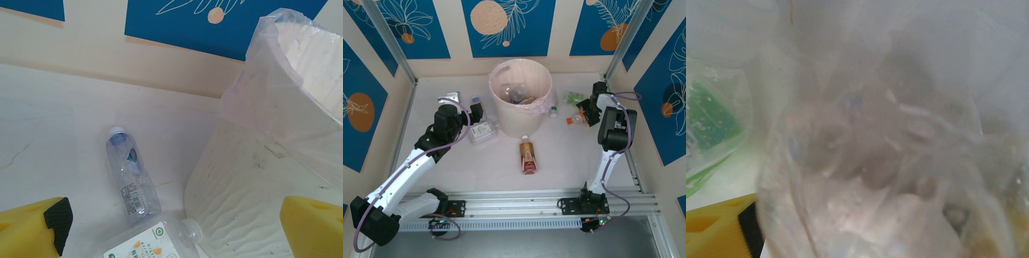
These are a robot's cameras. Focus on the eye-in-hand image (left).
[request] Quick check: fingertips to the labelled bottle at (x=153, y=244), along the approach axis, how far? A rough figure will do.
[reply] 116mm
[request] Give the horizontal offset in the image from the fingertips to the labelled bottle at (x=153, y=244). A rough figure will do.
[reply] 27mm to the left
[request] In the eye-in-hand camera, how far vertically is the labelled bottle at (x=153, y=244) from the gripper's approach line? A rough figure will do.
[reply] 189mm down
